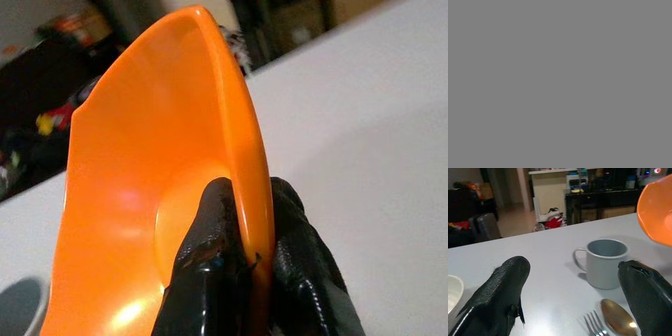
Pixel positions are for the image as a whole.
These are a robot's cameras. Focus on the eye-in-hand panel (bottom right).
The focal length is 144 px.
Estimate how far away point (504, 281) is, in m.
0.064
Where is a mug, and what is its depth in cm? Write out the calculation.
Pixel: (603, 262)
Endpoints: (585, 270), (626, 257)
Apparent size = √((626 − 585)² + (270 − 257)²) = 43 px
Real size ≈ 8.0 cm
Depth = focal length × real size ÷ apparent size = 144 × 8.0 ÷ 43 = 26.8 cm
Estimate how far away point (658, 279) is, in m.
0.068
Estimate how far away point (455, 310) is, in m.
0.229
